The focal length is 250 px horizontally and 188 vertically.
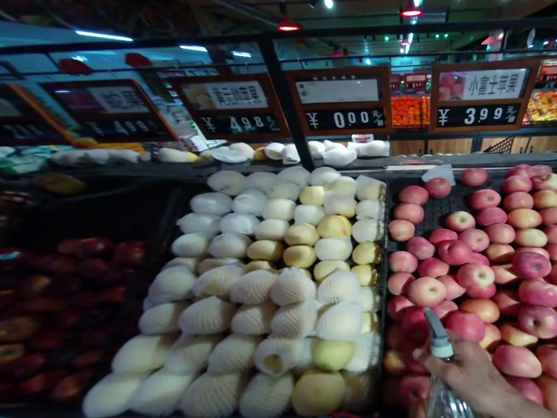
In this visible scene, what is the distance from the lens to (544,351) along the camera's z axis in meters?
0.274

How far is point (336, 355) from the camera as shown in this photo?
0.440m

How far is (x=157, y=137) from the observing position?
1.158 m

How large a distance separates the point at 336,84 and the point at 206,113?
0.434 metres

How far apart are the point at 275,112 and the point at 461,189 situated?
65.6cm

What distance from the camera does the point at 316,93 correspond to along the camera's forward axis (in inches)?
30.41

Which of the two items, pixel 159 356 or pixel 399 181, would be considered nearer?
pixel 159 356

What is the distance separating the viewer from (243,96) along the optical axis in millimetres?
888

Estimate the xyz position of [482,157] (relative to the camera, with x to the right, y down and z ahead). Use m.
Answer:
(0.805, -0.307, 0.831)

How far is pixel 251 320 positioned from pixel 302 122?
734 millimetres

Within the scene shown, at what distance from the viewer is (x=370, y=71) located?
681 mm

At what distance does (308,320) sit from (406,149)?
3036 mm

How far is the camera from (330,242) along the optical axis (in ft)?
2.034

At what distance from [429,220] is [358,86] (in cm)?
53.1

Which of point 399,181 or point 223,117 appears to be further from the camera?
point 223,117

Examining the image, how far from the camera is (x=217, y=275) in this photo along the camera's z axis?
0.625 metres

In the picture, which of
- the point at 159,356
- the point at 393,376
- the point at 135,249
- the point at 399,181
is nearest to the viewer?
the point at 393,376

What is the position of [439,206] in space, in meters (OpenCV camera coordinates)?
(0.425, -0.018, 0.600)

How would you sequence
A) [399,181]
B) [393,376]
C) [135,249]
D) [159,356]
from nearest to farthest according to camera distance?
[393,376] < [159,356] < [399,181] < [135,249]

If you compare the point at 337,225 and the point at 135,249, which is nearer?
the point at 337,225

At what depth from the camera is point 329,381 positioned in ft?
1.370

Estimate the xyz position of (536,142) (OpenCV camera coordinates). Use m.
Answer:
(3.006, -1.170, 2.192)

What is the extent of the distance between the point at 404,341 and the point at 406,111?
10.639 feet
